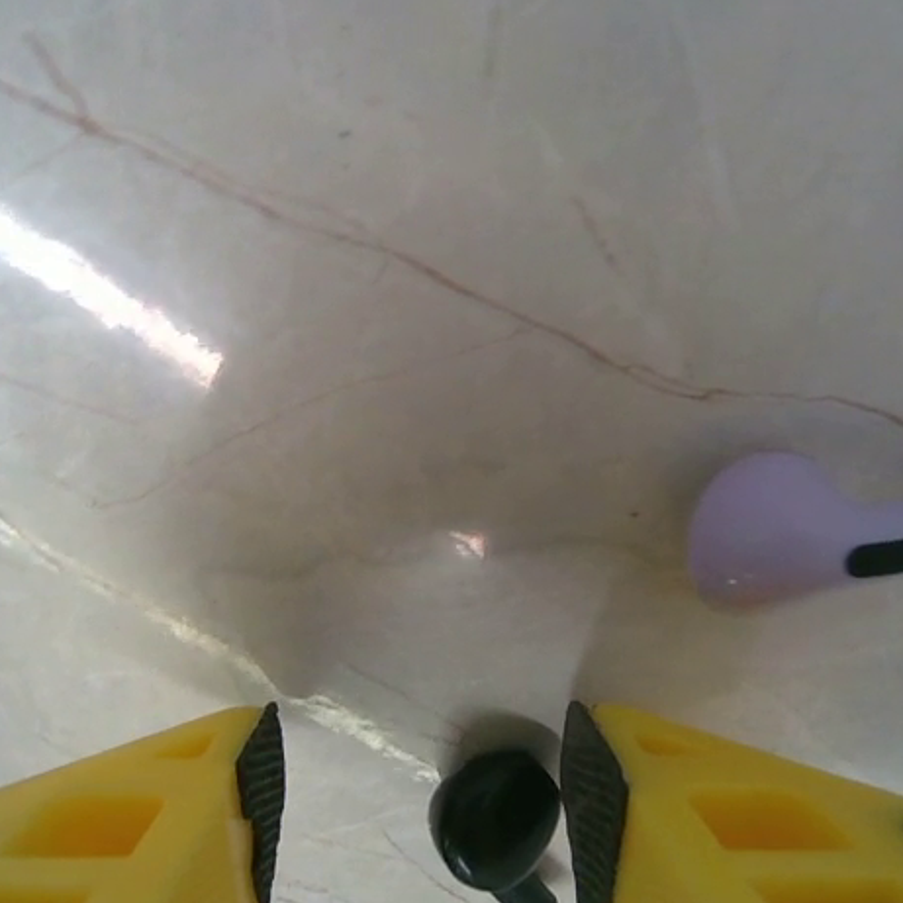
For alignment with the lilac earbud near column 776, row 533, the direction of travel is right.
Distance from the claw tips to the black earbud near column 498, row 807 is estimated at 12 mm.
